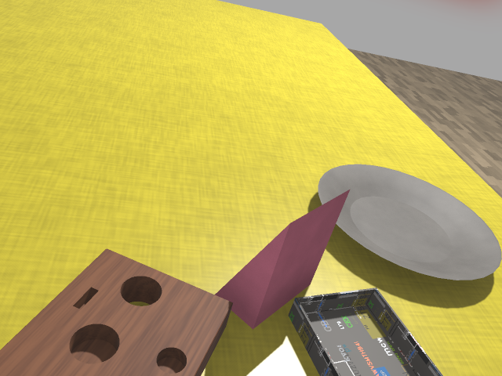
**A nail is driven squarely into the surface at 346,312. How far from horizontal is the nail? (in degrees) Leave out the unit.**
89

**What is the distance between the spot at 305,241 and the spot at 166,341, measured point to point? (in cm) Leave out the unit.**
11.9

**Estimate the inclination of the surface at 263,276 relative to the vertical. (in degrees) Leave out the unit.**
0

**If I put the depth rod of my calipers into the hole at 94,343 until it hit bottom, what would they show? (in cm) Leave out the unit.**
1.5

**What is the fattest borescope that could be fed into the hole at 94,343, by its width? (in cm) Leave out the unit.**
2.9

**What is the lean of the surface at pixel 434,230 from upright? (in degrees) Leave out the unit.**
90

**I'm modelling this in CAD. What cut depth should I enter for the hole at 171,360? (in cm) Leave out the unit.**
1.0

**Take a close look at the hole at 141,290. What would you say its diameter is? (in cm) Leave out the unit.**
2.8

